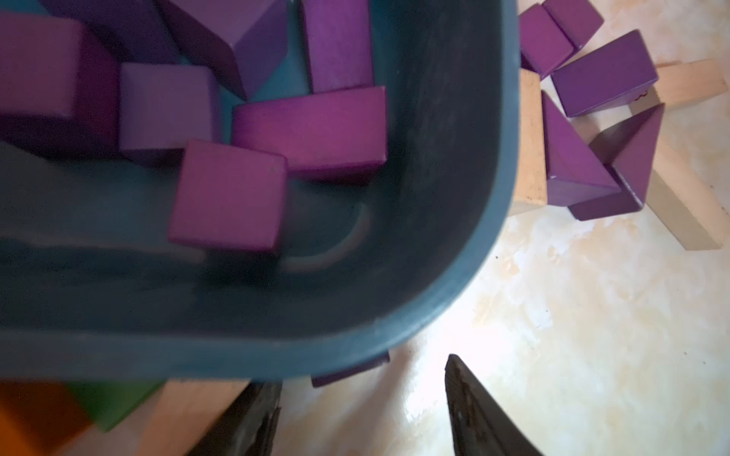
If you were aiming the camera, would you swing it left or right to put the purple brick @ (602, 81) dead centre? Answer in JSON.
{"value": "right"}

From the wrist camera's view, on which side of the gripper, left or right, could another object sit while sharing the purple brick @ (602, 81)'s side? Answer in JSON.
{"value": "right"}

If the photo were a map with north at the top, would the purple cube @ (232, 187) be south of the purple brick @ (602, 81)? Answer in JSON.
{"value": "yes"}

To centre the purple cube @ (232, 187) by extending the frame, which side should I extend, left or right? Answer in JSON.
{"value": "left"}

